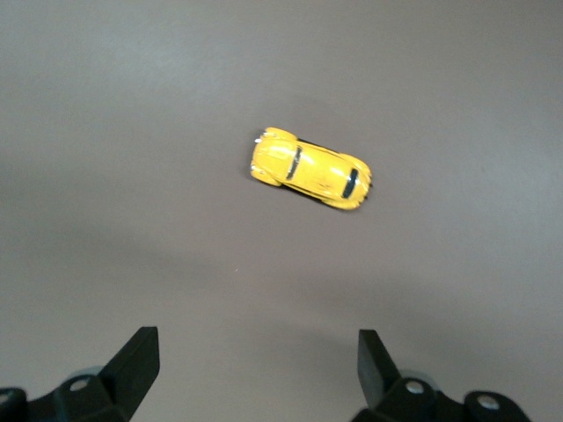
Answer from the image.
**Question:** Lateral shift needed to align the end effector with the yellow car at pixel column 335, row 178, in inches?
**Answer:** 2.1 in right

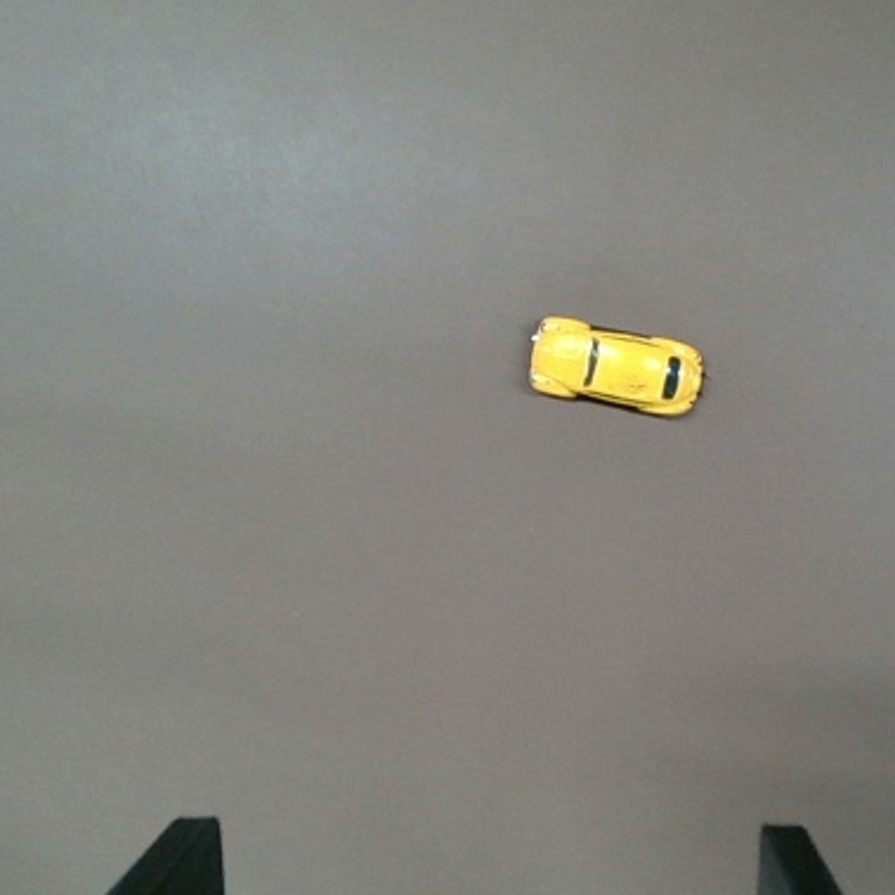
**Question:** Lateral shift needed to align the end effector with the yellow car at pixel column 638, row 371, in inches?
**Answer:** 2.5 in right

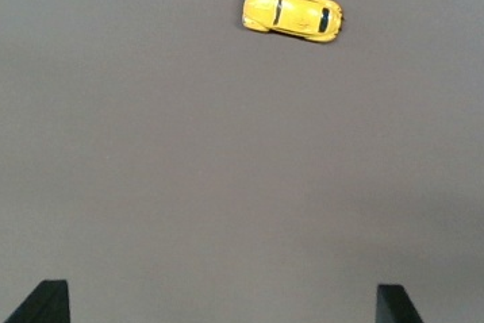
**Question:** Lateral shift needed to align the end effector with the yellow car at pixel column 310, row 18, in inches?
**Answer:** 2.6 in right

